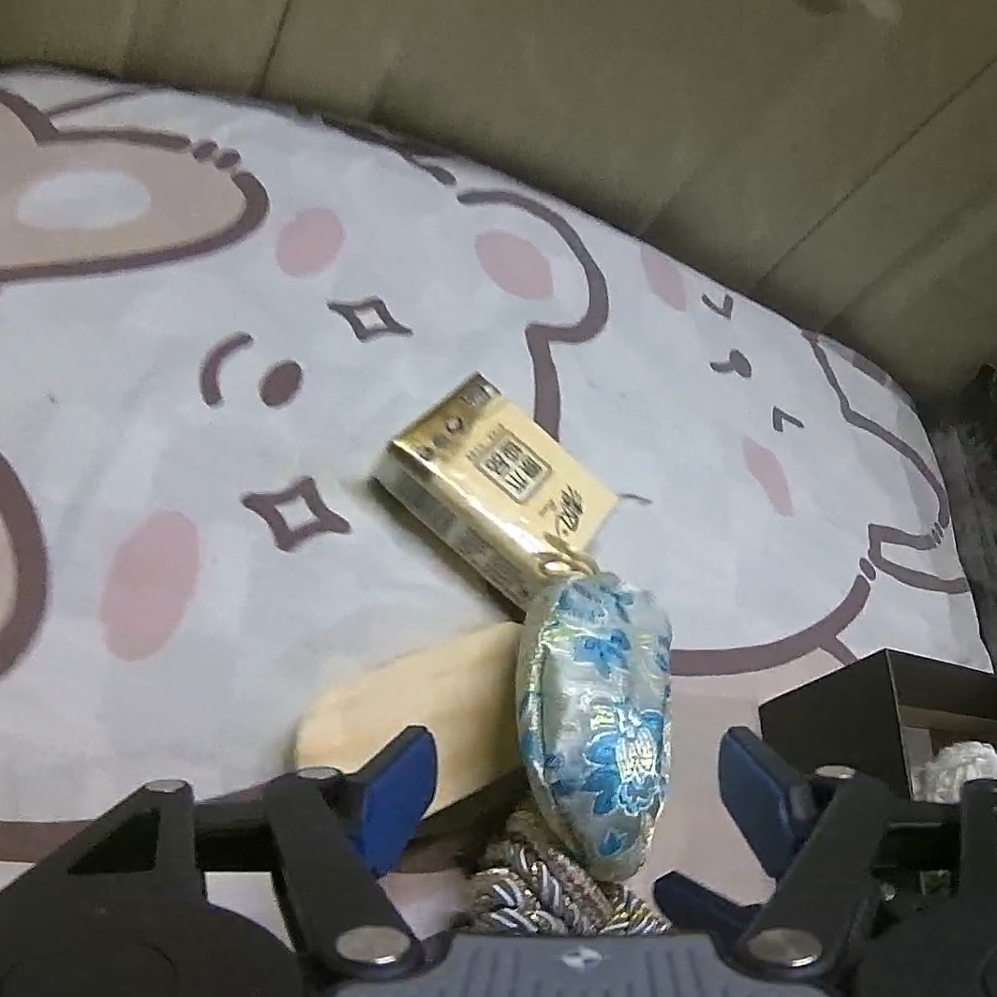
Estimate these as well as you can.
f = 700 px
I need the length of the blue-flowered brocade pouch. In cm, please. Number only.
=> 8.3
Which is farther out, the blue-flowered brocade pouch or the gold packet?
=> gold packet
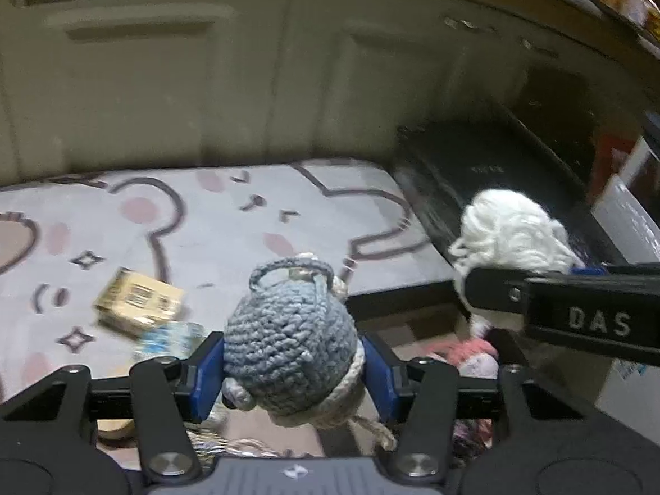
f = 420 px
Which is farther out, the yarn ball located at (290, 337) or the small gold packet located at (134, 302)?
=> small gold packet
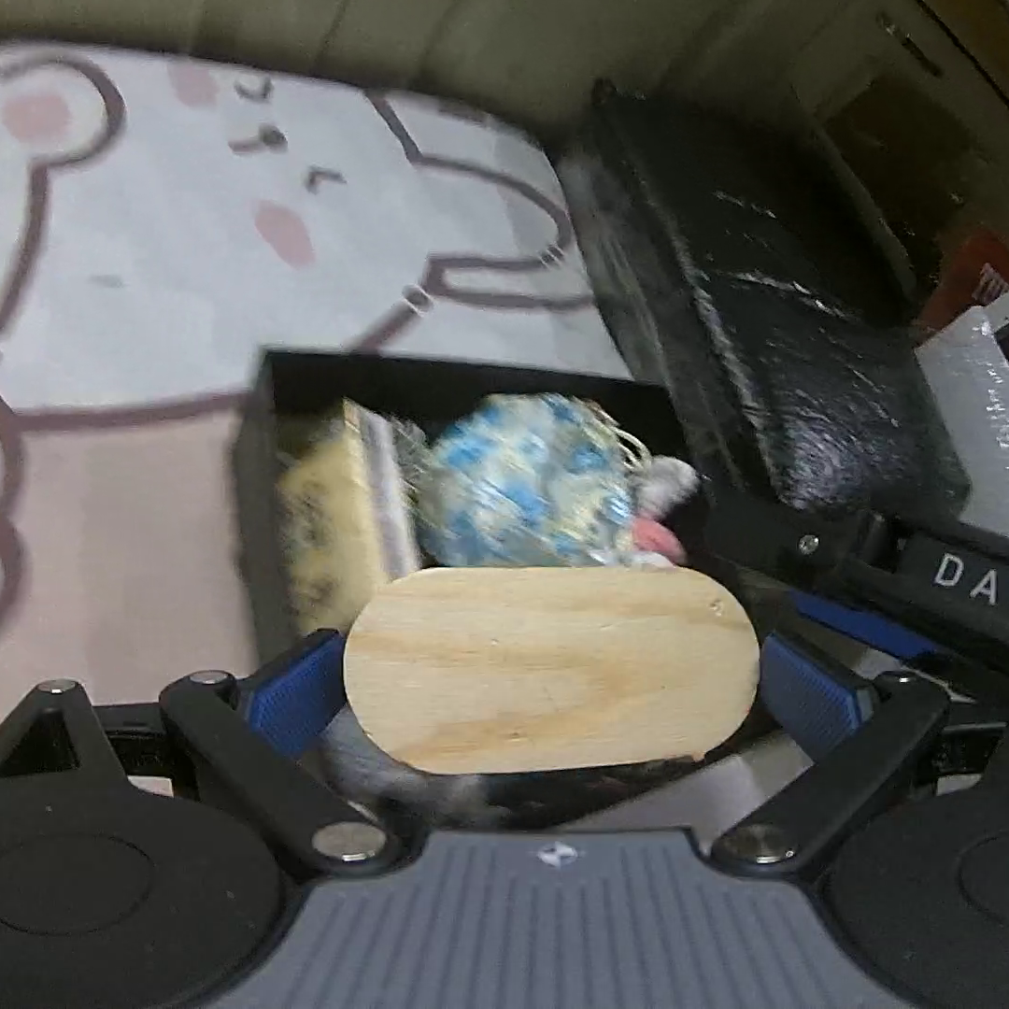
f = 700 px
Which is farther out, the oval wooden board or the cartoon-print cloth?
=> cartoon-print cloth
